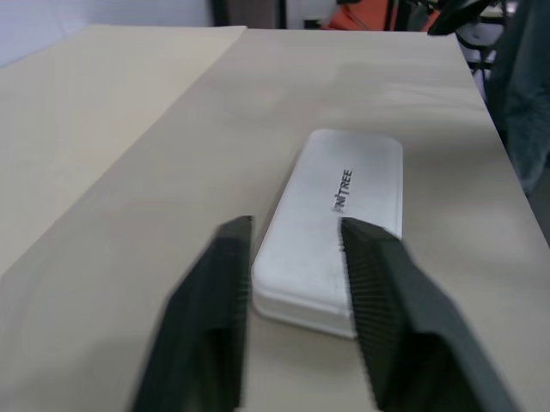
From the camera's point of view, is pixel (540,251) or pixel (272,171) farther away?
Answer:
pixel (272,171)
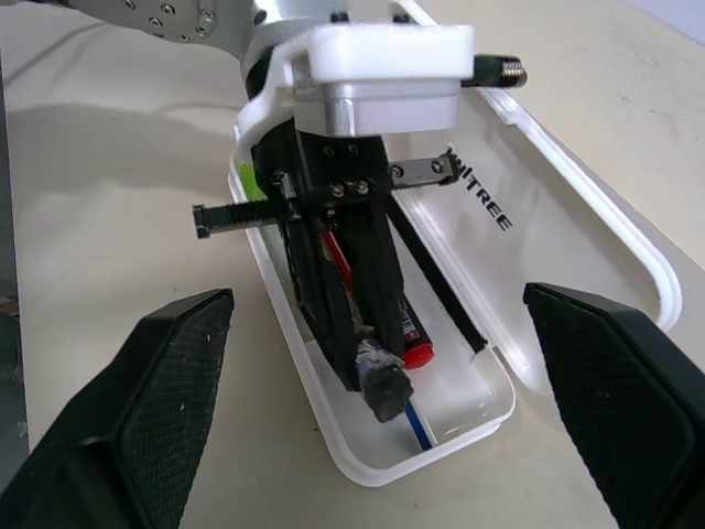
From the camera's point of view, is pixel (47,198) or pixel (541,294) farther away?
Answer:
pixel (47,198)
